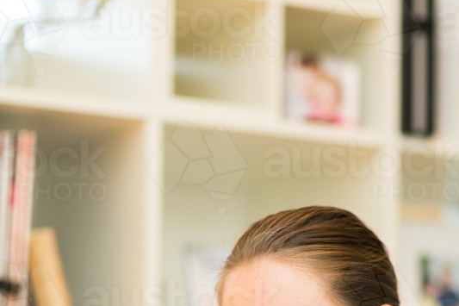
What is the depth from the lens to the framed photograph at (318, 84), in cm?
294.0
